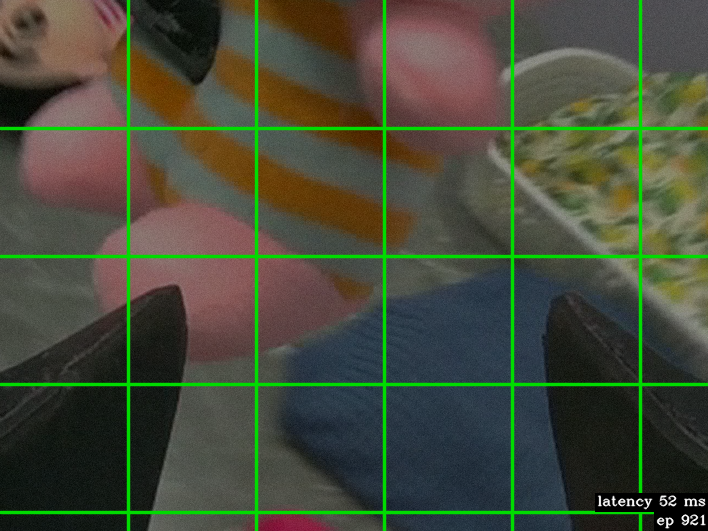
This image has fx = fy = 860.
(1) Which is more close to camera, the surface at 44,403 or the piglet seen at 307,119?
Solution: surface at 44,403
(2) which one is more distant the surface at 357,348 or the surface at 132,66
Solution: surface at 357,348
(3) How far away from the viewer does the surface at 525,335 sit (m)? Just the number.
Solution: 0.574
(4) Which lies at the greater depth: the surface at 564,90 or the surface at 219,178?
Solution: surface at 564,90
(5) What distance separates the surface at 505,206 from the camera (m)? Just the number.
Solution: 0.664
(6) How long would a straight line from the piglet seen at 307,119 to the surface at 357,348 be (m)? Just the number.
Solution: 0.403
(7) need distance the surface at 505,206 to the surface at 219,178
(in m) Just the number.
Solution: 0.507
